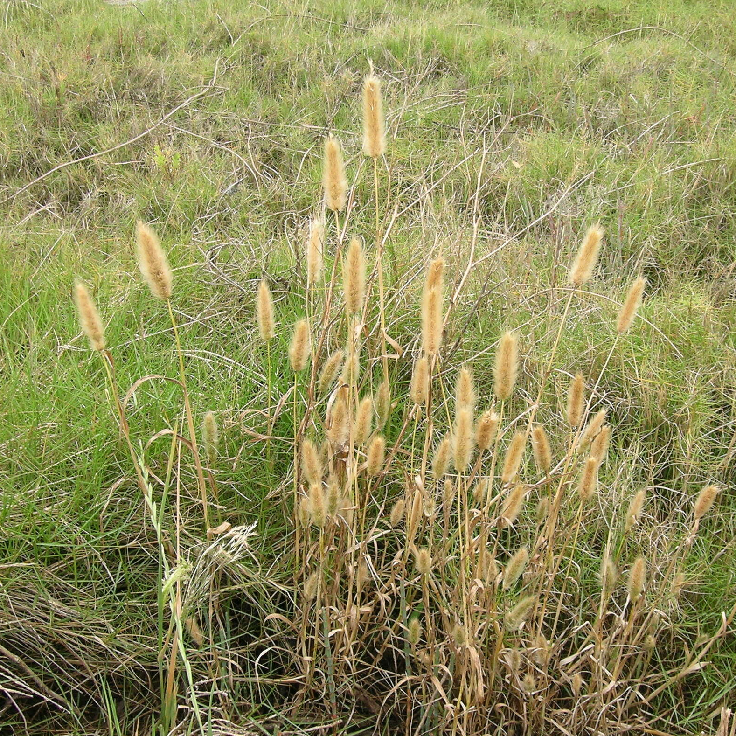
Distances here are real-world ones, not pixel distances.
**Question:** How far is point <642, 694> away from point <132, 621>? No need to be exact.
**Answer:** The direct distance between point <642, 694> and point <132, 621> works out to 50 centimetres.

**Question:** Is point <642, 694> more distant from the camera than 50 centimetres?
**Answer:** Yes

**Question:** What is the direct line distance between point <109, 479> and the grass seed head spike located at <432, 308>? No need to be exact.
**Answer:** The distance of point <109, 479> from the grass seed head spike located at <432, 308> is about 46 centimetres.

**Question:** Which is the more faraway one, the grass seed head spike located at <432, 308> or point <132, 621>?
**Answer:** When the grass seed head spike located at <432, 308> and point <132, 621> are compared by camera distance, the farther is point <132, 621>.

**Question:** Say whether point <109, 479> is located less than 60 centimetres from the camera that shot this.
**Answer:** No

